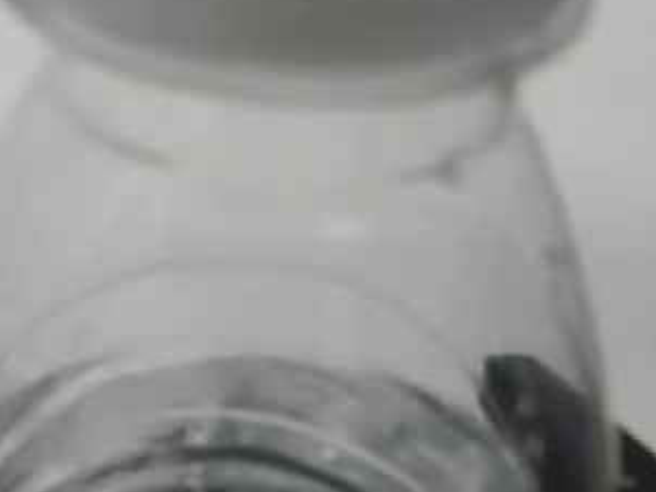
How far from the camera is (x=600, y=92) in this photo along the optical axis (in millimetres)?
394

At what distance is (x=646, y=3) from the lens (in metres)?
0.465

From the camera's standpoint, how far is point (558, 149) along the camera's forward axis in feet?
1.179

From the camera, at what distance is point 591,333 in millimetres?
284

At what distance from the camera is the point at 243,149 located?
379 millimetres

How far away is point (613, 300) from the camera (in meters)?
0.295

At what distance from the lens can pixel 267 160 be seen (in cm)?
37.7

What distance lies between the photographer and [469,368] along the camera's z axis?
28.4 cm
